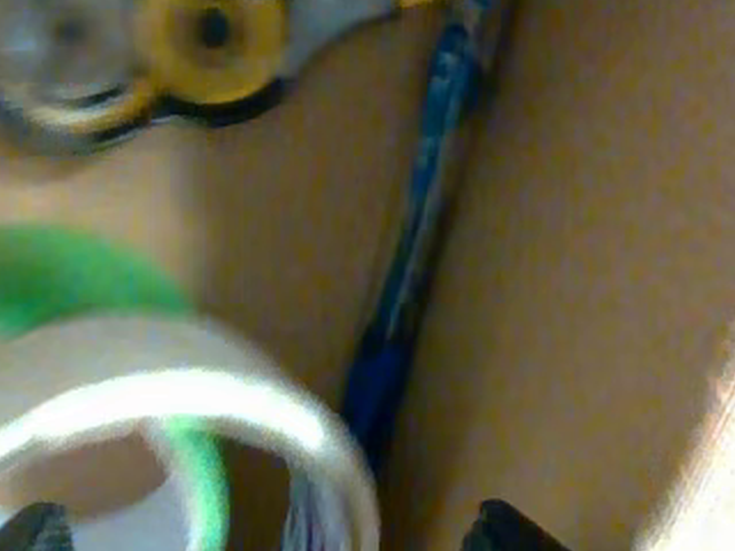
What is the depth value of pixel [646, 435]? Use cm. Roughly 9.4 cm from the viewpoint.
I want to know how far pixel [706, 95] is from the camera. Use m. Pixel [706, 95] sits about 0.097 m away.
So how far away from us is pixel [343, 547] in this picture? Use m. It's 0.153 m away.
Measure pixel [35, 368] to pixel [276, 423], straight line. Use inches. Around 1.6 in, point to point.
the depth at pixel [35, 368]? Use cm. 11.4 cm.
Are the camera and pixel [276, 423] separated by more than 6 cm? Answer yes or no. Yes.
